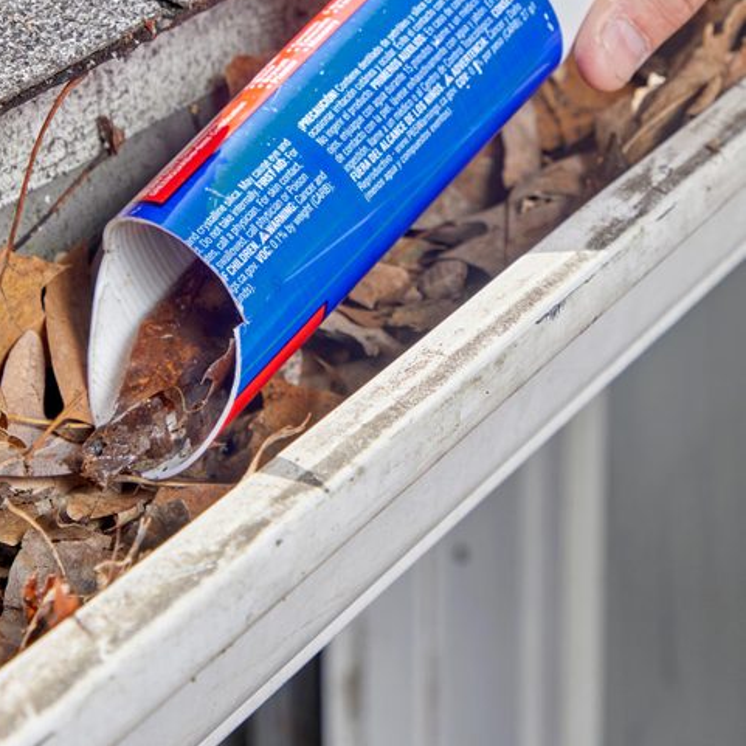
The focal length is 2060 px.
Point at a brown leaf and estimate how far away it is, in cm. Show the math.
Pixel: (169, 379)
Endpoints: (103, 486), (219, 281)
Apparent span = sqrt((219 - 103)**2 + (486 - 281)**2) = 236 px
Physical span ~ 6.3 cm
Distance from the camera = focal length * physical span / apparent span = 2060 * 6.3 / 236 = 55.0 cm
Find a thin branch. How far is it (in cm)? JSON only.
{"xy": [16, 219], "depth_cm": 55.4}
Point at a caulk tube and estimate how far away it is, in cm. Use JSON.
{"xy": [359, 123], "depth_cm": 54.9}
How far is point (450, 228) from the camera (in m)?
0.64
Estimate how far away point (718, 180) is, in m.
0.59
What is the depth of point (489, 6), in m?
0.57
